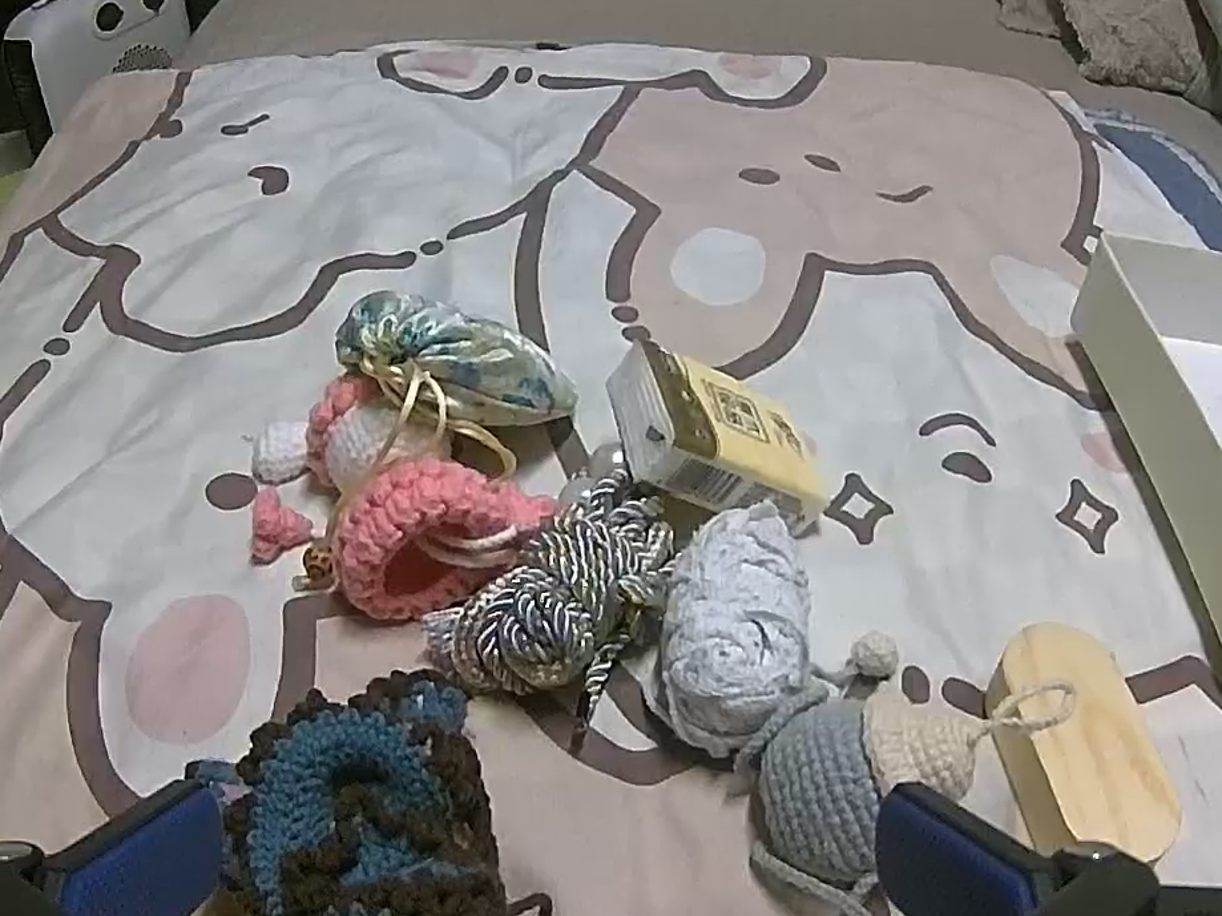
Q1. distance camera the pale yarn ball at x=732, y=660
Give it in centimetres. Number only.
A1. 27.0

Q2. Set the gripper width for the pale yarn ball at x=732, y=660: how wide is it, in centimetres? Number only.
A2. 4.3

